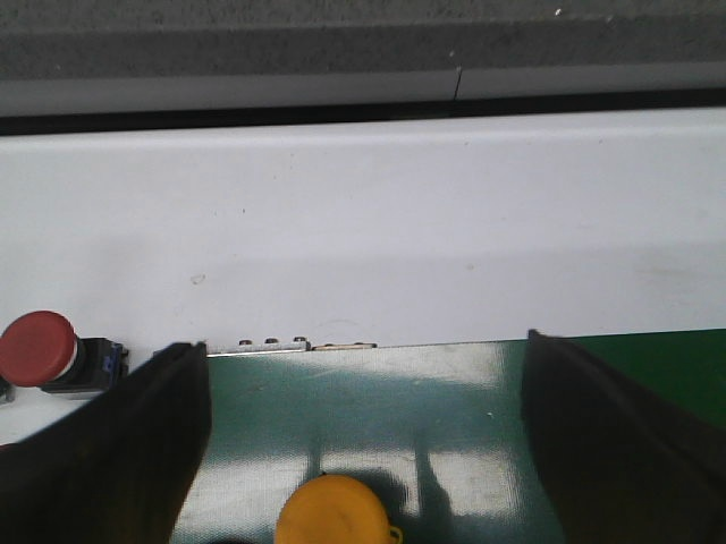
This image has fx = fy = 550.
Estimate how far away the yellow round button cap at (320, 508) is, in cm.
21.0
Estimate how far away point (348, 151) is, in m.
0.403
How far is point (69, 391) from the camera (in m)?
0.309
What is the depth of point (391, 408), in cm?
26.6
